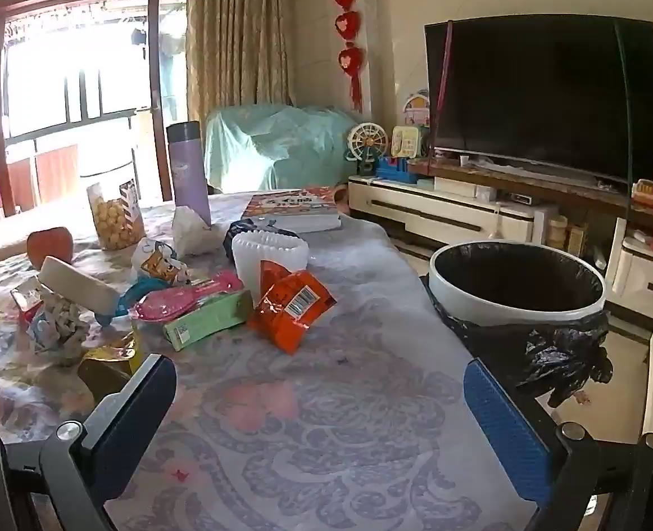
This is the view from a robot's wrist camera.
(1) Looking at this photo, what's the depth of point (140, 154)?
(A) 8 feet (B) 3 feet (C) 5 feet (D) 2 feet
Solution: (A) 8 feet
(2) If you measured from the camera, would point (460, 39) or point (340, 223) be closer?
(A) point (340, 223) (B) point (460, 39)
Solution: (A) point (340, 223)
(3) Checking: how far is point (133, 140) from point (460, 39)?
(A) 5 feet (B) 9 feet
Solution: (B) 9 feet
